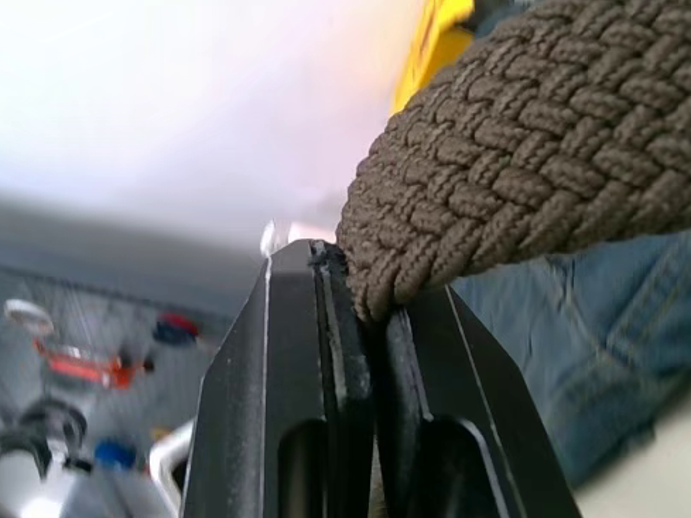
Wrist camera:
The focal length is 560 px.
- Estimate the camera's range to point x=305, y=290.
- Estimated at 7.0 centimeters.
- What's the distance to point x=636, y=329 from the camera position?
- 27.8 centimeters or so.
- If you stretched a string from point x=298, y=43 straight to point x=587, y=240, how long would it be?
- Just about 70.3 centimeters.
- depth from camera for point x=587, y=240
- Looks like 6.4 centimeters.
- How long would a straight line from point x=636, y=329 to point x=606, y=223 be?
- Looks like 24.7 centimeters.
- How far is it from point x=245, y=43 over to point x=305, y=290?
- roughly 65.8 centimeters
- Which is farther from the spot the photo was taken from, point x=245, y=43 or point x=557, y=74?
- My answer is point x=245, y=43.
